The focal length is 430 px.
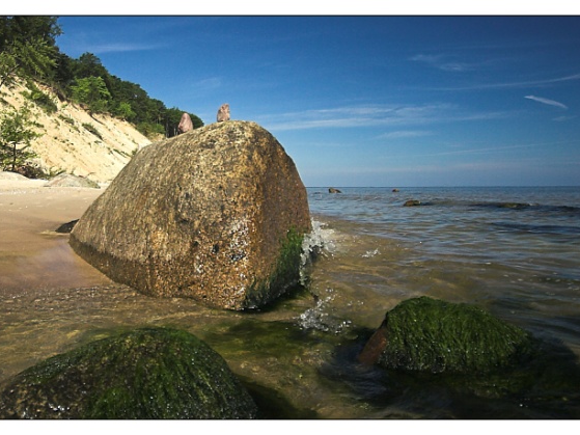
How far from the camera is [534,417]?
215 cm

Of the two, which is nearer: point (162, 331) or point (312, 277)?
point (162, 331)

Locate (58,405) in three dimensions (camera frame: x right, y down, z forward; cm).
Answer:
(-99, 80, 176)

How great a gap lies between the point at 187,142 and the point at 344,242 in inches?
169

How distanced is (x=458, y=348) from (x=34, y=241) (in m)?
5.03

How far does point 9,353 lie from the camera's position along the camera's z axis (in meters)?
2.50

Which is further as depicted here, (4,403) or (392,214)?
(392,214)

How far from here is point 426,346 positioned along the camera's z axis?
275 centimetres

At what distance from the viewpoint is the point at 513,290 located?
14.9 ft

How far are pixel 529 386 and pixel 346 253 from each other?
4304mm

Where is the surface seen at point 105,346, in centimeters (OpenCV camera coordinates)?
(-93, 64, 208)

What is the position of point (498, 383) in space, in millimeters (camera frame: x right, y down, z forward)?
(1169, 936, 2469)

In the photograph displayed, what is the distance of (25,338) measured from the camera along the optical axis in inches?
107

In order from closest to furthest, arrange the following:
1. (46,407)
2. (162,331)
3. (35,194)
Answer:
1. (46,407)
2. (162,331)
3. (35,194)

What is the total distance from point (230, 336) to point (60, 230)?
4277mm

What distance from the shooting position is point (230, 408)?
202cm

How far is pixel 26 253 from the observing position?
4642 millimetres

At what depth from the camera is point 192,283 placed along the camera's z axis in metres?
3.75

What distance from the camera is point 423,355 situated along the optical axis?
8.94ft

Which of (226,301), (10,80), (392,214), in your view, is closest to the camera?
(226,301)

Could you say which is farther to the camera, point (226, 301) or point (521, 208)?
point (521, 208)

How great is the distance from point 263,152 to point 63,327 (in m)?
2.40

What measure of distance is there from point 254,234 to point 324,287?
1228mm
